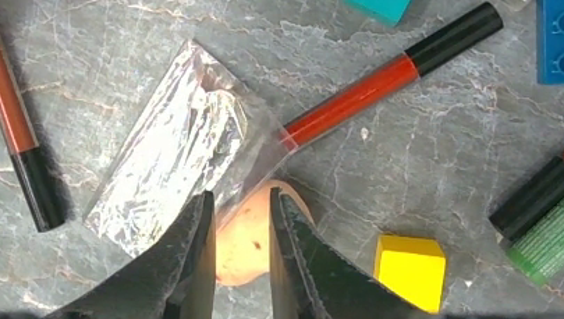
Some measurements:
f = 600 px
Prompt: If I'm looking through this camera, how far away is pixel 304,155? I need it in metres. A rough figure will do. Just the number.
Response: 0.27

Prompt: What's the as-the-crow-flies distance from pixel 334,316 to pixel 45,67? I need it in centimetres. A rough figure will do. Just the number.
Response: 24

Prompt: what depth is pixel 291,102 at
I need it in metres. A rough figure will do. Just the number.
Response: 0.27

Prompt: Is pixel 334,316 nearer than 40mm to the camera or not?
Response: No

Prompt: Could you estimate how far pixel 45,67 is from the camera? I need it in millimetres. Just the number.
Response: 273

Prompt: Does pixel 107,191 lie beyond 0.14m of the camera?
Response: Yes

